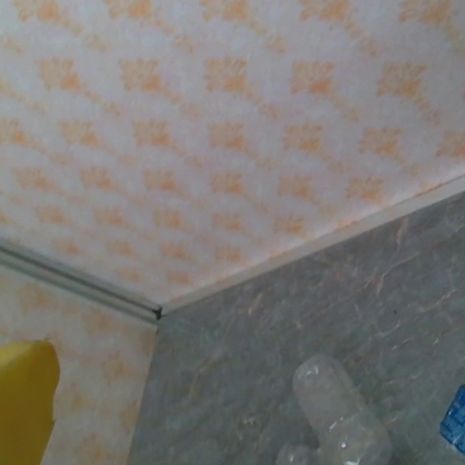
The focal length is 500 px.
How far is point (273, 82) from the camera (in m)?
0.542
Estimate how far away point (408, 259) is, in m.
0.608
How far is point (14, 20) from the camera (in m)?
0.497
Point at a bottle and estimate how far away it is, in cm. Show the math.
Location: (355, 442)
Opposite edges: (320, 439), (372, 413)
Span in pixels = √((372 − 320)² + (439 − 413)²) = 58 px
Physical span ≈ 5.9 cm
Distance = focal length × physical span / span in pixels = 500 × 5.9 / 58 = 50.9 cm
